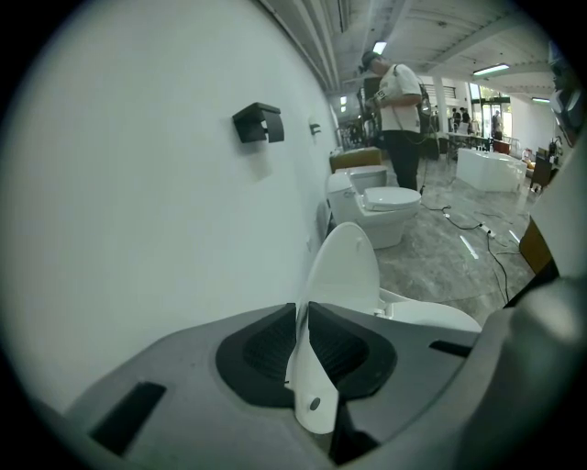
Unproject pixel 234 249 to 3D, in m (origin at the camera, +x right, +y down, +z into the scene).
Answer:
(-0.178, 0.041, 0.365)

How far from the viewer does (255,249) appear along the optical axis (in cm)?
44.3

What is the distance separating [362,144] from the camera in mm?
4504

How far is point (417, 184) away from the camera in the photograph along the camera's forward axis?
2017 mm

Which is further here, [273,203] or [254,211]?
[273,203]

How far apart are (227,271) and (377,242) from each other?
45.29 inches

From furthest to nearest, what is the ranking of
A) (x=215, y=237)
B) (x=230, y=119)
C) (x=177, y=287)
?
(x=230, y=119), (x=215, y=237), (x=177, y=287)

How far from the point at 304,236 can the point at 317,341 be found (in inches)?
29.93

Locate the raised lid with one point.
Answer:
(345, 267)

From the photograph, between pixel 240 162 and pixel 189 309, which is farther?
pixel 240 162

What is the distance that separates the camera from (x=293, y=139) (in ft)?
2.592

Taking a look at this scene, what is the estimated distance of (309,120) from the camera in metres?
1.186

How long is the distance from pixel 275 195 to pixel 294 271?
38.7 cm

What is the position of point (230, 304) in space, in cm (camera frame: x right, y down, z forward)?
(-18.3, 18.8, 33.0)

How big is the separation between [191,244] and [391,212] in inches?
42.94

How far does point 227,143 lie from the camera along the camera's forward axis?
34.2cm

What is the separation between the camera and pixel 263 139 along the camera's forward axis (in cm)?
41.5

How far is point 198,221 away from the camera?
0.271 meters
